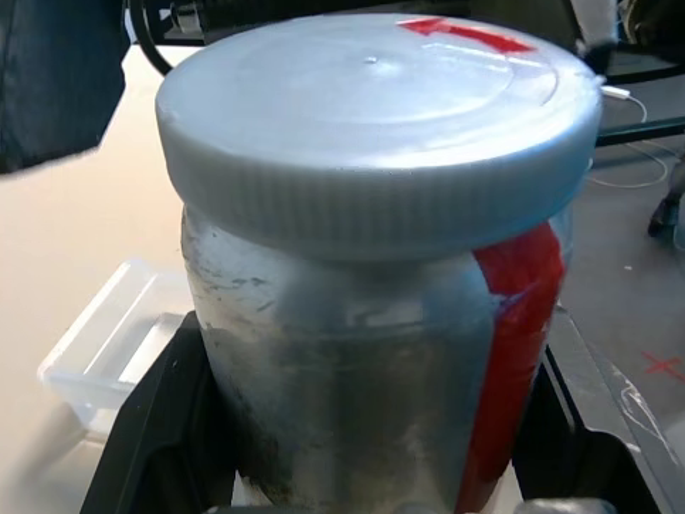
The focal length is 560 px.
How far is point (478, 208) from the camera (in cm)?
6.3
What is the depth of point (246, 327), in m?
0.08
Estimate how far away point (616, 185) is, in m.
1.74
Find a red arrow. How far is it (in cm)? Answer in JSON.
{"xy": [426, 26], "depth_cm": 9.5}
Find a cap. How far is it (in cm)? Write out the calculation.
Pixel: (331, 137)
Edges: (162, 137), (594, 137)
Size in pixels = 594 - 162 = 432 px
Real size ≈ 5.4 cm
Distance = focal length · real size / size in pixels = 560 · 5.4 / 432 = 7.0 cm
